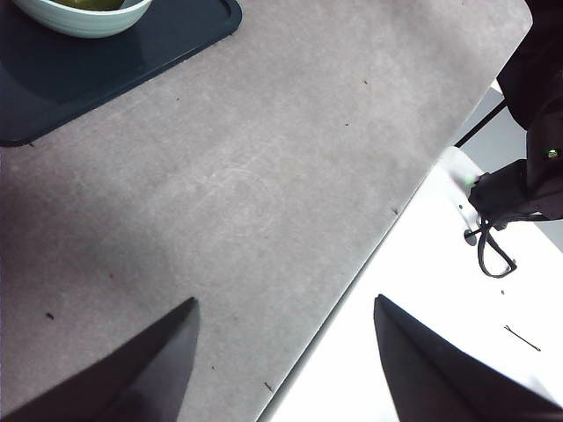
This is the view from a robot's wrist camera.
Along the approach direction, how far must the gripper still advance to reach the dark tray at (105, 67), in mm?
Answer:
245 mm or so.
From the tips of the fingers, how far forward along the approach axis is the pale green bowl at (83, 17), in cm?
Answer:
I'd say 20.5 cm.
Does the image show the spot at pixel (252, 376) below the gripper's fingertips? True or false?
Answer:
True.
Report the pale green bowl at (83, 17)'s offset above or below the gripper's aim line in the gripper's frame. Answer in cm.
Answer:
It's 10.0 cm up.
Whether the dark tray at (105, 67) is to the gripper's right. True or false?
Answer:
False
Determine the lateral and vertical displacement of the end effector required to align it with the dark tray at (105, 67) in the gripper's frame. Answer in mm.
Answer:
Go 151 mm left and 67 mm up.
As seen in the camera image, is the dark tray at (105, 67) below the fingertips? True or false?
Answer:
False.
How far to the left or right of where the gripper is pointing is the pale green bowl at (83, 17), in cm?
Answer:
Just about 14.4 cm left.
